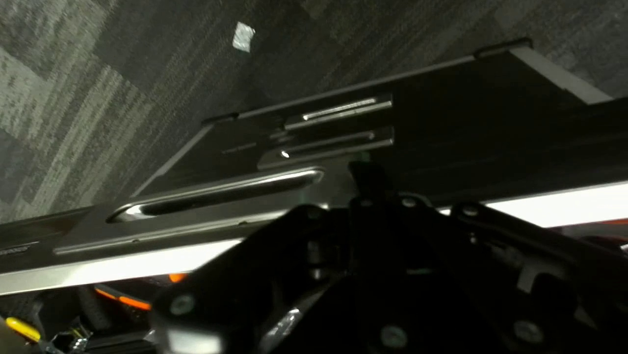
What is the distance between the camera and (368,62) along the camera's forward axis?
38.22 inches

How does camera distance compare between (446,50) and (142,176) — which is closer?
(446,50)

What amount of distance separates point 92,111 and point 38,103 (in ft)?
0.637

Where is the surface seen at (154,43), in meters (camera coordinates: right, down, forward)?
(-0.468, -0.374, 1.033)

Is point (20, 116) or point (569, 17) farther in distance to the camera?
point (20, 116)

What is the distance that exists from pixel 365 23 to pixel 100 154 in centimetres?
102.0

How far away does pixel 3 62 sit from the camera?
3.747ft

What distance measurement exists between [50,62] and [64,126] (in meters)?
0.224

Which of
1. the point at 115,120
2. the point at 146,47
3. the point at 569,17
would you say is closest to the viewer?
the point at 569,17

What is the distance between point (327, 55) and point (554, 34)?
55.7 cm

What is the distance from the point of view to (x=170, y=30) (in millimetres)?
1006

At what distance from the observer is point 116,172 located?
1316 millimetres

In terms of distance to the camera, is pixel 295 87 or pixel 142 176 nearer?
pixel 295 87

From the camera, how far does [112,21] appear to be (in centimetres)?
101.9

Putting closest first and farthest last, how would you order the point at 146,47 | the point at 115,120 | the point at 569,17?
the point at 569,17
the point at 146,47
the point at 115,120

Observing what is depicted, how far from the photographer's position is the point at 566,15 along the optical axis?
84.8 centimetres

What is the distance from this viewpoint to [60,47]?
108.6 cm

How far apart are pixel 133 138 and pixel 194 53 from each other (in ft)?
1.323

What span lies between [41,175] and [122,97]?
0.560 meters

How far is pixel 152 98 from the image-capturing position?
1.131m

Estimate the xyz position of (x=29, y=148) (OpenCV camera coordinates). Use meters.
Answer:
(-1.059, -0.091, 1.317)

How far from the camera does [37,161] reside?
4.408ft

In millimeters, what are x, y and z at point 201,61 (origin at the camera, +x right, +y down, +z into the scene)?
(-335, -324, 1040)
